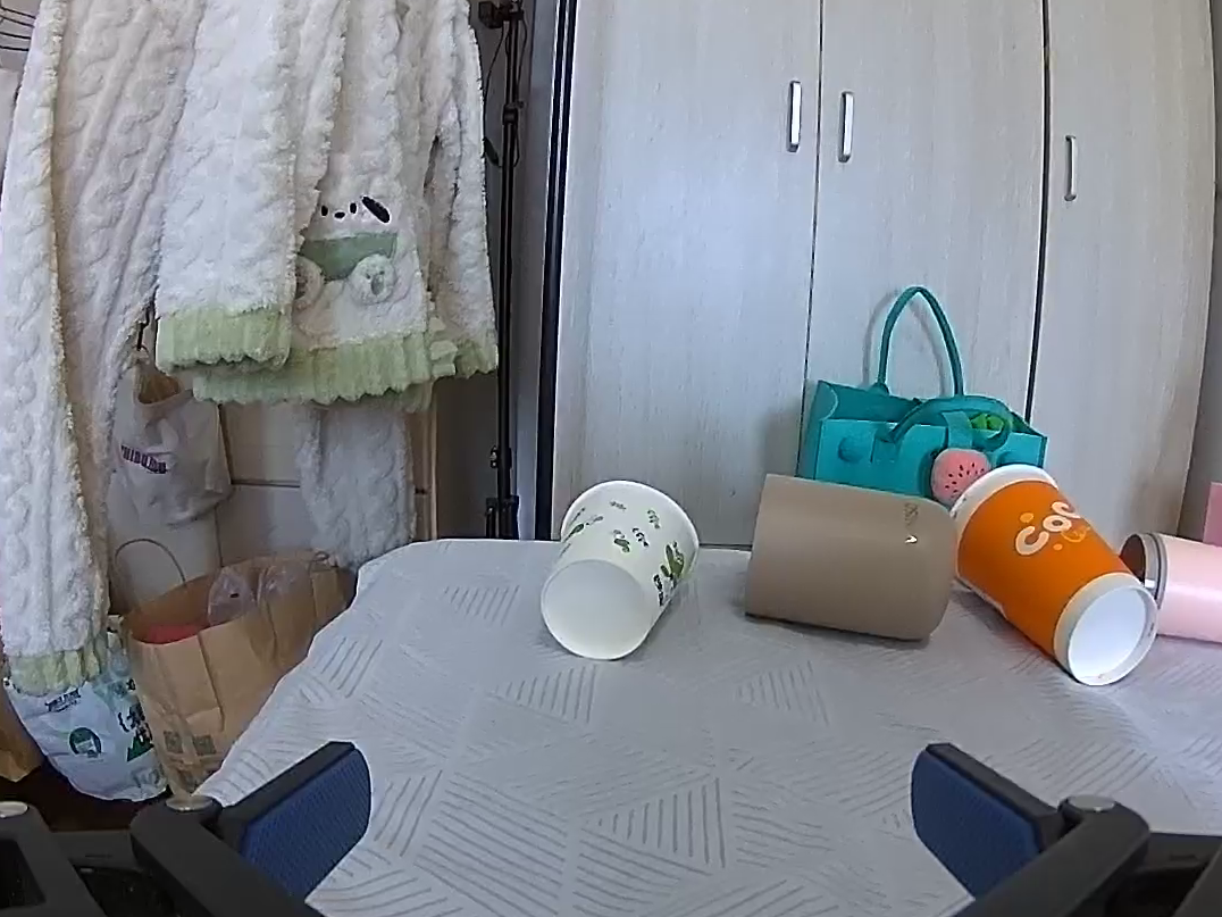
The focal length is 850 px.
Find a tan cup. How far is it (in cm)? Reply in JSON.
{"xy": [863, 561], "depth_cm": 41.4}
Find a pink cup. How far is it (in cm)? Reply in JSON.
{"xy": [1211, 592], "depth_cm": 43.5}
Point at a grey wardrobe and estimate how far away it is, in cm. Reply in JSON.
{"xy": [838, 78], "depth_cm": 100.8}
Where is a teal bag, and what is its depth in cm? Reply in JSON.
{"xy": [877, 438], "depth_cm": 95.3}
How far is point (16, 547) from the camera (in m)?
0.708
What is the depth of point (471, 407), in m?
1.374
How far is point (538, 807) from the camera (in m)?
0.283
